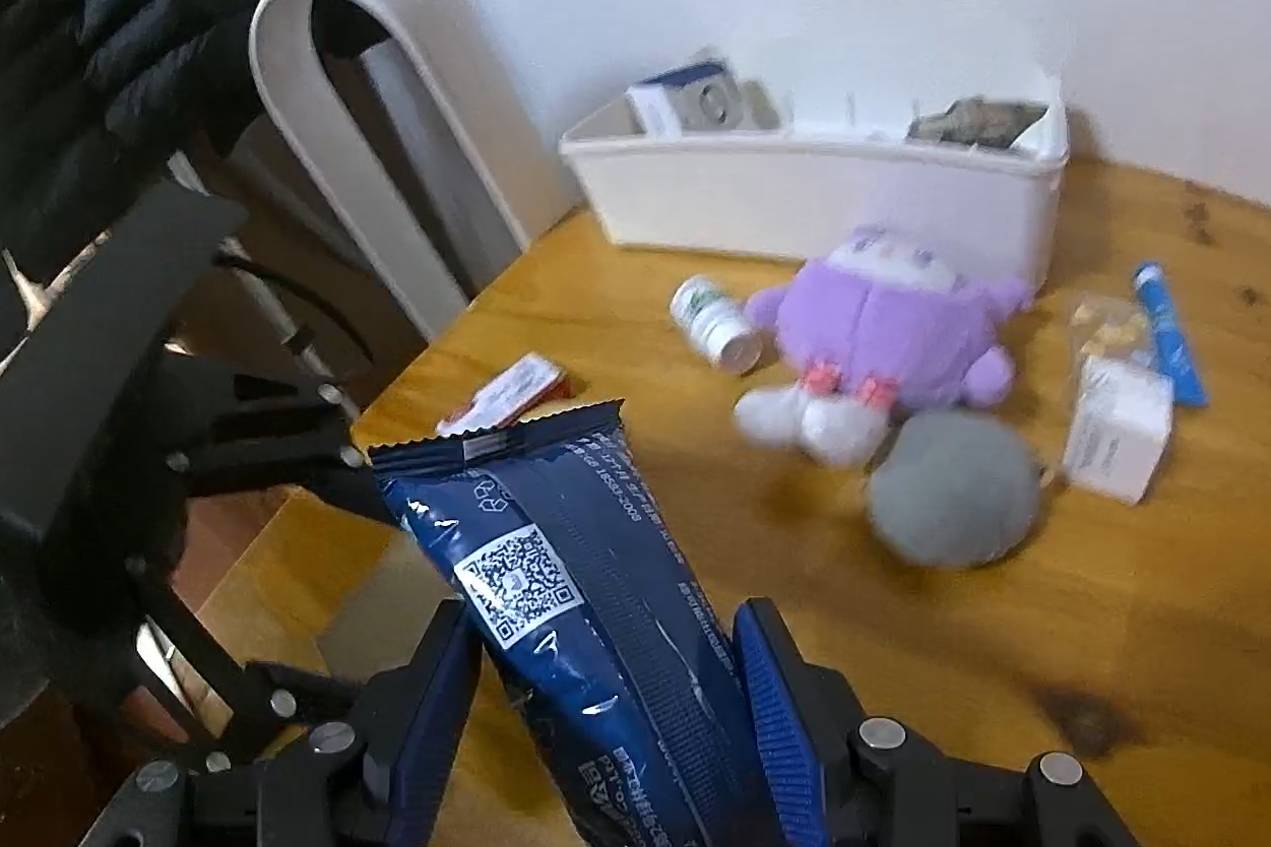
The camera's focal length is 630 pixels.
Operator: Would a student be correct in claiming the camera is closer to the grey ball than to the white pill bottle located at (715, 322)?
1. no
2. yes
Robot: 2.
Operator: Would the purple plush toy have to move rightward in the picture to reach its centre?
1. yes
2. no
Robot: 2.
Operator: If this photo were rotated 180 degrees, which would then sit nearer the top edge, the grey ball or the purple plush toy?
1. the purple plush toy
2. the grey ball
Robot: 2.
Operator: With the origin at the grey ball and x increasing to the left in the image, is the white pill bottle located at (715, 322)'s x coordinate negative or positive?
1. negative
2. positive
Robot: 2.
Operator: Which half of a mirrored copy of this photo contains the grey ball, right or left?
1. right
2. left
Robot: 2.
